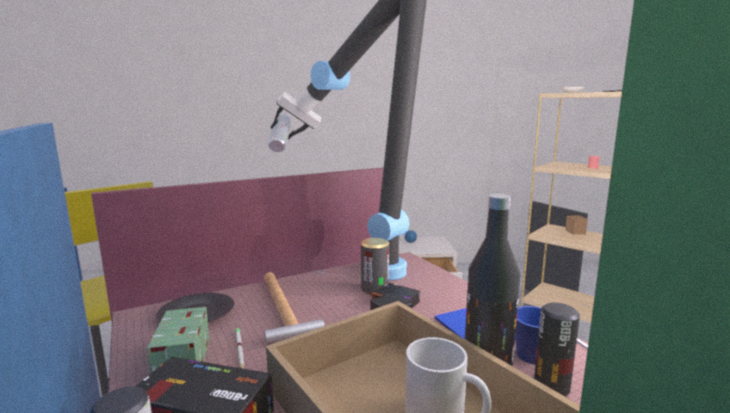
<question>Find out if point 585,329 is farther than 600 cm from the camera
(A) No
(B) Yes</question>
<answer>A</answer>
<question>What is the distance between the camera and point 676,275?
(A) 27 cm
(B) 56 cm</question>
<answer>A</answer>
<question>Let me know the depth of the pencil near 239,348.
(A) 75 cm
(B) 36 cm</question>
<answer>A</answer>
